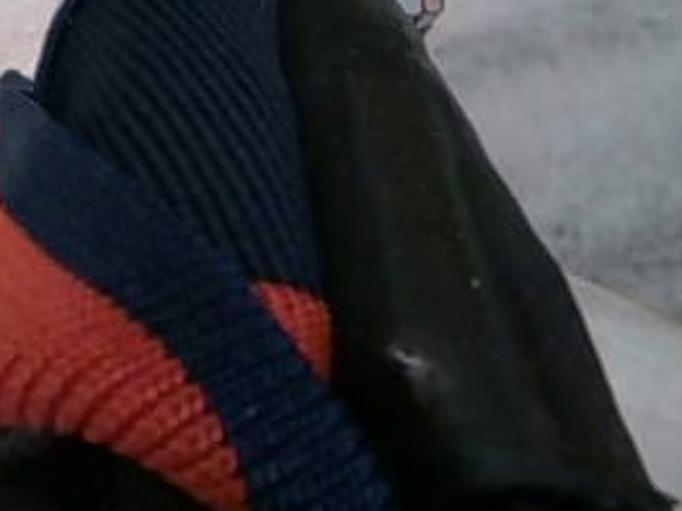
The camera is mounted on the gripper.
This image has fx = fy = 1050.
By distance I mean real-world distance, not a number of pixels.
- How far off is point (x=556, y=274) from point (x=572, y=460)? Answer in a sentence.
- In the real scene, point (x=572, y=460) and point (x=556, y=274) are separated by 0.014 m, point to point.
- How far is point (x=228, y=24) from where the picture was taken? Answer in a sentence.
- From where the picture was taken, point (x=228, y=24) is about 0.069 m away.
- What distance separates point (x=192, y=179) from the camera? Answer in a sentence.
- Looking through the camera, point (x=192, y=179) is about 0.062 m away.
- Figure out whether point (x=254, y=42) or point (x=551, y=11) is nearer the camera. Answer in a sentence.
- Looking at point (x=551, y=11) and point (x=254, y=42), what sits nearer the lens is point (x=254, y=42).
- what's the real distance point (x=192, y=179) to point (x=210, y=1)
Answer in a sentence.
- Taking depth into account, point (x=192, y=179) and point (x=210, y=1) are 0.016 m apart.
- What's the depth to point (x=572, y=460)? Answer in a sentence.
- By my estimate, point (x=572, y=460) is 0.082 m from the camera.
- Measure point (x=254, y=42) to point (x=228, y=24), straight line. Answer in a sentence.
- The actual distance between point (x=254, y=42) and point (x=228, y=24) is close to 0.002 m.
